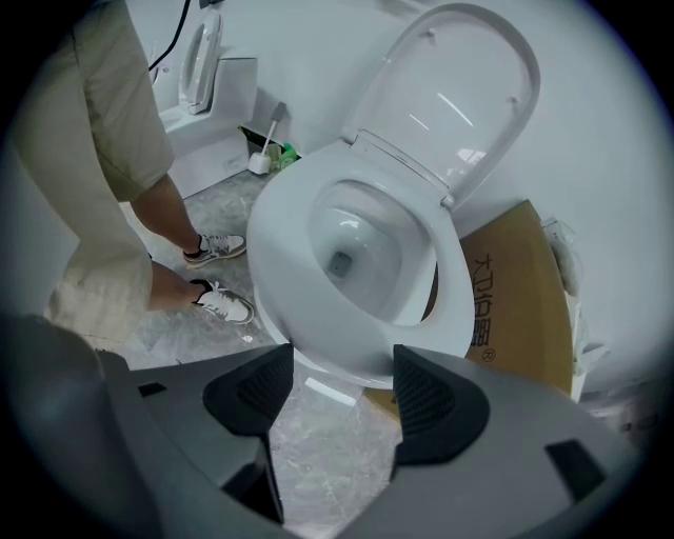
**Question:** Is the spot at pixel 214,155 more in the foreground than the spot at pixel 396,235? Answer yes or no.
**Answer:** No.

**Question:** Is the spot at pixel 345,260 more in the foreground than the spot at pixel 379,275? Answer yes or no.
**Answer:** No.

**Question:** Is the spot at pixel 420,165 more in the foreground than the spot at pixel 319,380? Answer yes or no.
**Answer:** Yes.

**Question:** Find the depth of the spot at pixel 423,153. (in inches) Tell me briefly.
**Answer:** About 14.1 inches from the camera.

